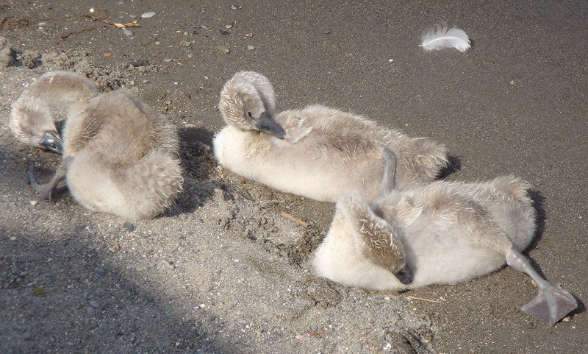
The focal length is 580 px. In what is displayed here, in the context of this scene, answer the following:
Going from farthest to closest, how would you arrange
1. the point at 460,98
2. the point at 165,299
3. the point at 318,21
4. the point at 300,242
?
1. the point at 318,21
2. the point at 460,98
3. the point at 300,242
4. the point at 165,299

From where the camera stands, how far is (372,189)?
4.88 metres

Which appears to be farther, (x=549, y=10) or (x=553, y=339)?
(x=549, y=10)

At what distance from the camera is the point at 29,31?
256 inches

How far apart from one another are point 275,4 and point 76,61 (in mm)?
2723

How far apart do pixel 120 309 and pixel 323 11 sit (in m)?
5.11

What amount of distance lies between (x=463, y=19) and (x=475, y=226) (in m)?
4.23

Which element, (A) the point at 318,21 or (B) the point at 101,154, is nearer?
(B) the point at 101,154

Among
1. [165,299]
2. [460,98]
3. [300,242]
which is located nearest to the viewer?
[165,299]

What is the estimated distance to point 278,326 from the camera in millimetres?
3830

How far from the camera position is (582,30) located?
24.1 feet

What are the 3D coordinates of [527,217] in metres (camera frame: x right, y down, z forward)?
(1.82, 0.32, 4.51)

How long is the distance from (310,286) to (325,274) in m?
0.15

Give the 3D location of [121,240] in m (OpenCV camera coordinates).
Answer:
(-1.28, 0.47, 4.29)

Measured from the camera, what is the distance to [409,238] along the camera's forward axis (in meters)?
4.16

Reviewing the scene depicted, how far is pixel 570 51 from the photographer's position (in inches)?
276

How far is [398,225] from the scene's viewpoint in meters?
4.20

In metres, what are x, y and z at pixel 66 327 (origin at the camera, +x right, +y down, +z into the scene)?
(-1.37, 0.91, 3.48)

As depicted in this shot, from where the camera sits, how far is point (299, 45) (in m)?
6.92

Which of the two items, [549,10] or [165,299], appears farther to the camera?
[549,10]

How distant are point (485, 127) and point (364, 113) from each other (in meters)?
1.23

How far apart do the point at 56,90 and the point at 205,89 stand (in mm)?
1686

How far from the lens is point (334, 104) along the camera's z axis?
612 centimetres
